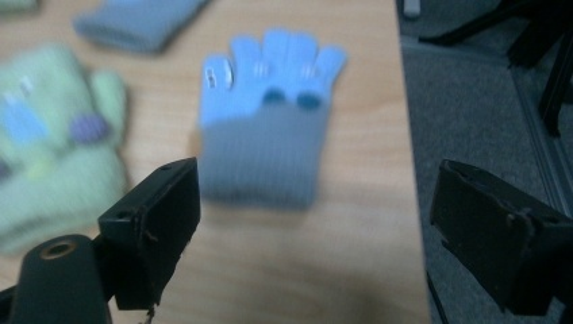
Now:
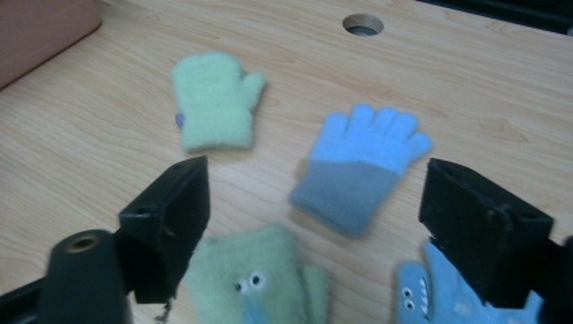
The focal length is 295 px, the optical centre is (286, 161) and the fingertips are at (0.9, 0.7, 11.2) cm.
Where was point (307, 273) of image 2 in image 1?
[95, 80]
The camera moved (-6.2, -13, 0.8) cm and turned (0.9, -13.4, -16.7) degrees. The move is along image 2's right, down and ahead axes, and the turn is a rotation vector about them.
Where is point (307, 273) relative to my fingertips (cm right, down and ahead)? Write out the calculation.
In image 1: (95, 80)
Lens distortion: small
Corrected for the turn = (95, 80) rotated by (-0.9, 13.4, 16.7) degrees = (207, 56)
Shift in y = 56 - 273 = -217 px
Pixels from centre = 56 - 161 = -105 px
Depth = (focal length * move down - pixels from centre * move ahead) / shift = (295 * (-13) - (-105) * 0.8) / (-217) = (-3835 - (-84)) / (-217) = -3751 / (-217) = 17.3 cm
Right of the camera = (x - centre x) * depth / focal length = (307 - 286) * 17.3 / 295 = 1.2 cm
Down from the camera = (y - centre y) * depth / focal length = (273 - 161) * 17.3 / 295 = 6.6 cm
From the fingertips = (right, down, depth) - fingertips = (1.2, 6.6, 17.3) - (0.9, 0.7, 11.2) = (0.3, 5.9, 6.1) cm
Between the fingers? no
